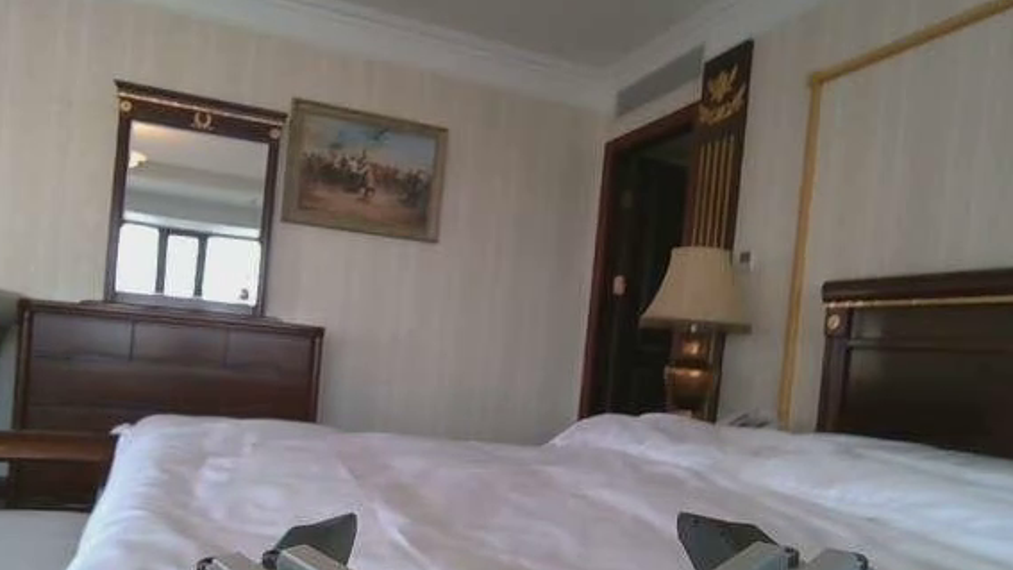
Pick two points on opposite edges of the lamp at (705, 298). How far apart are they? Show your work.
True size ≈ 58.7 cm
Edges: (664, 386), (728, 250)
Size in the image = √((728 − 664)² + (386 − 250)²) = 150 px
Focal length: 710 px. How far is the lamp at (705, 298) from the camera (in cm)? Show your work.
Depth = focal length × true size ÷ size in the image = 710 × 58.7 ÷ 150 = 277.8 cm
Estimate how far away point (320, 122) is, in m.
3.471
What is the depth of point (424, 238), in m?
3.707
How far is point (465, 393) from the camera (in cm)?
384.4
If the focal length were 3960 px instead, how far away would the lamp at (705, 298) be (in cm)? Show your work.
Depth = focal length × true size ÷ size in the image = 3960 × 58.7 ÷ 150 = 1549.7 cm
